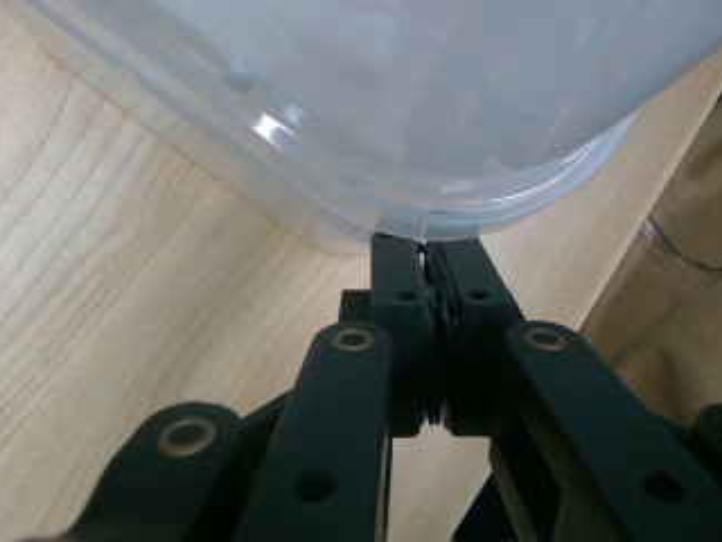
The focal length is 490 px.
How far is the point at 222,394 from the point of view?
0.666 feet

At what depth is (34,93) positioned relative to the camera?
19.6cm

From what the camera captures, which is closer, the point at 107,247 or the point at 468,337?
the point at 468,337

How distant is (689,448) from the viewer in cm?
5.9

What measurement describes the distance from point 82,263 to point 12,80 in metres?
0.075

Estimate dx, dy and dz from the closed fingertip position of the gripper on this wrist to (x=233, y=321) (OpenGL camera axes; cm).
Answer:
(-6.2, -2.6, -9.8)

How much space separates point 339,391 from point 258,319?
0.478ft

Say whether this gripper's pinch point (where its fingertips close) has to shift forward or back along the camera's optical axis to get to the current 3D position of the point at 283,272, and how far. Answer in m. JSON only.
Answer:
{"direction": "forward", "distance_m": 0.101}

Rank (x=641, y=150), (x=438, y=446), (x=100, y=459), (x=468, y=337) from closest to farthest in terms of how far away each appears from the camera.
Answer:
(x=468, y=337) → (x=100, y=459) → (x=438, y=446) → (x=641, y=150)

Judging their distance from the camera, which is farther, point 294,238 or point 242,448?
point 294,238

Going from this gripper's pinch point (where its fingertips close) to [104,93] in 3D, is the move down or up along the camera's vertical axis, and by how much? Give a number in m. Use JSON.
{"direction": "up", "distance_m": 0.066}

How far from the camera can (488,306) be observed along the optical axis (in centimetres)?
8.4

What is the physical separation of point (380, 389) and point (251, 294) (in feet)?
0.484

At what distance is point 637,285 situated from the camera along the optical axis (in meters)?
0.270

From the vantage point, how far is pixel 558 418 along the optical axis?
0.059m

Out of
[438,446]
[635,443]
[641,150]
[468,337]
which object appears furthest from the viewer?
[641,150]

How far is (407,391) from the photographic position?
0.086 metres

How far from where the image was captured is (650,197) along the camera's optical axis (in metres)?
0.238

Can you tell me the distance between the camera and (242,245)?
0.206m

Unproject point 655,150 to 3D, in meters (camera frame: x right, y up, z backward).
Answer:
(0.149, 0.061, -0.240)

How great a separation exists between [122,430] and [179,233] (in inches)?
3.18

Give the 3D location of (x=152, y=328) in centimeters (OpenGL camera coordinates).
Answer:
(-8.3, -2.3, -20.0)

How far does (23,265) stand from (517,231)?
0.206 meters

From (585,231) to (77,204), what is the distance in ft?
0.731

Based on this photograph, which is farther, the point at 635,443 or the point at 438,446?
the point at 438,446

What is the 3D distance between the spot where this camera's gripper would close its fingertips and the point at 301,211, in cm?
11.0

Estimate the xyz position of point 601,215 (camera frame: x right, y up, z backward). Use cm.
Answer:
(11.8, 2.7, -23.4)
